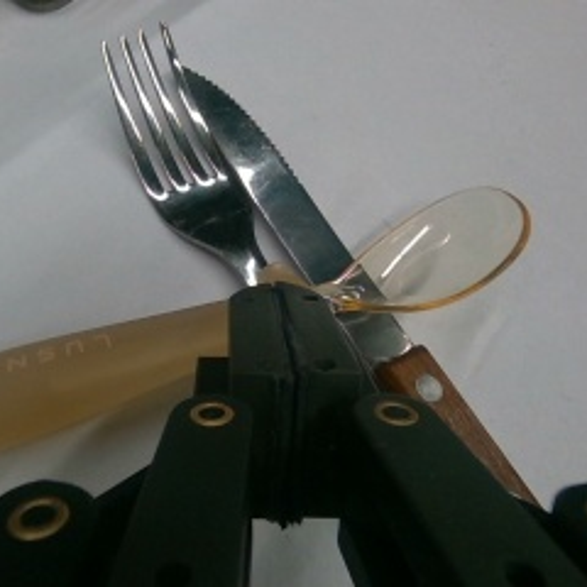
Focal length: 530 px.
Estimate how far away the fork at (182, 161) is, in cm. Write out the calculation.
Physical size ≈ 2.2 cm
Opposite edges: (143, 180), (214, 146)
Apparent size = √((214 - 143)² + (180 - 146)²) = 79 px
Depth = focal length · physical size / apparent size = 530 · 2.2 / 79 = 14.8 cm
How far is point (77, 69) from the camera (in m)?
0.161
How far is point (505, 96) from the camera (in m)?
0.176
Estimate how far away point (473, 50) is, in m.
0.186
